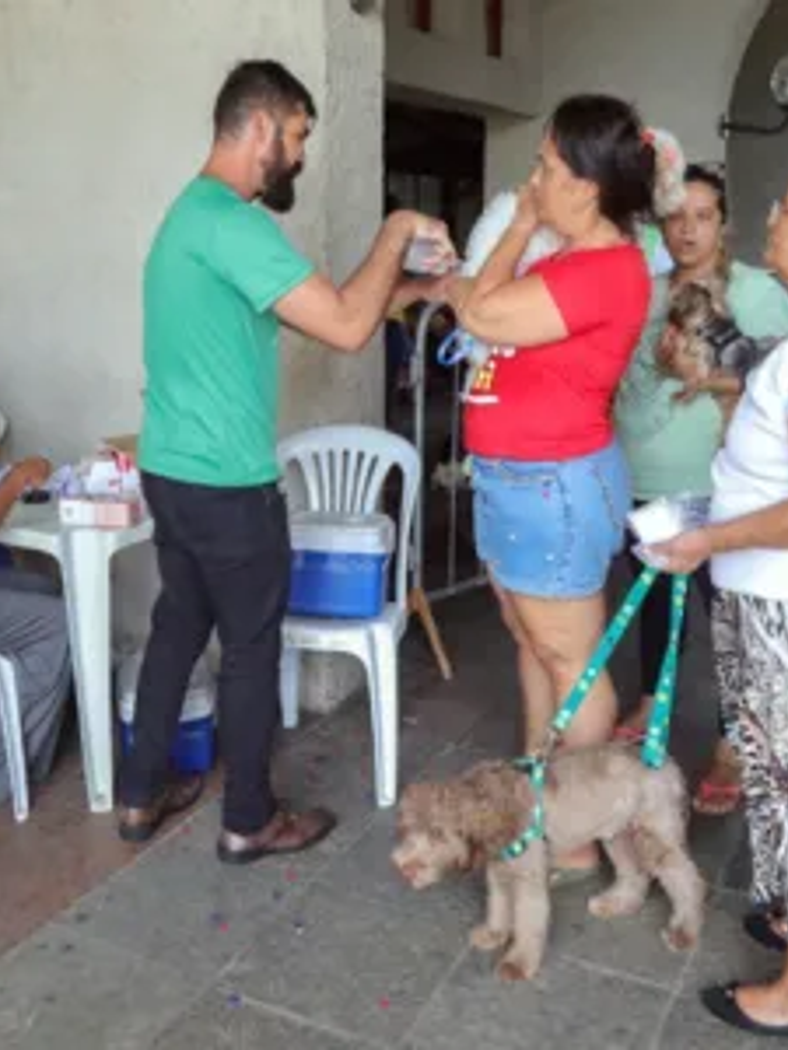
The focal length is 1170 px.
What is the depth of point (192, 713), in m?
3.256
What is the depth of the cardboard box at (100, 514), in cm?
296.3
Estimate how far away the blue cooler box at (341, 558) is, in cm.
308.8
